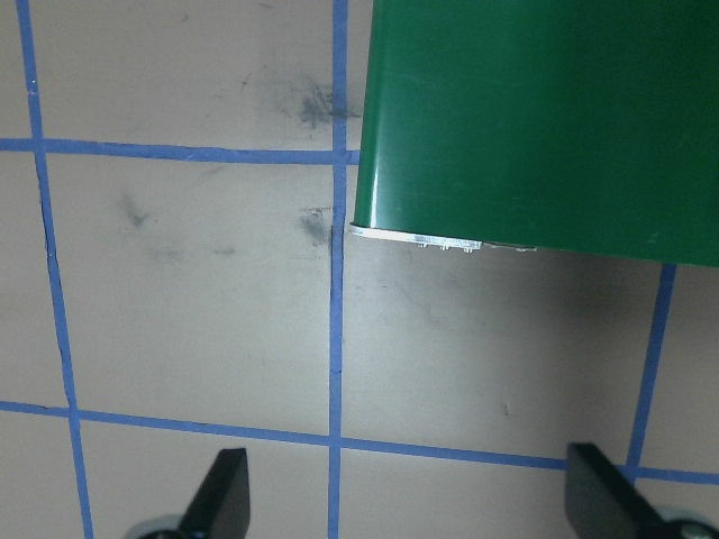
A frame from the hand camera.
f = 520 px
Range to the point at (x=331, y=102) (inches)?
That's 14.7 inches.
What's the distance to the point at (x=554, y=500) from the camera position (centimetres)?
Looks like 43.0 centimetres.
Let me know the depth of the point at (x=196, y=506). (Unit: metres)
The point at (x=196, y=506) sits about 0.115 metres away.
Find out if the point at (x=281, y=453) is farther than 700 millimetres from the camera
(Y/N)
N
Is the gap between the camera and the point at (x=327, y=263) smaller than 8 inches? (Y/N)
N
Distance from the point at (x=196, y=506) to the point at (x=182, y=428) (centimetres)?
Looks like 37.9 centimetres.
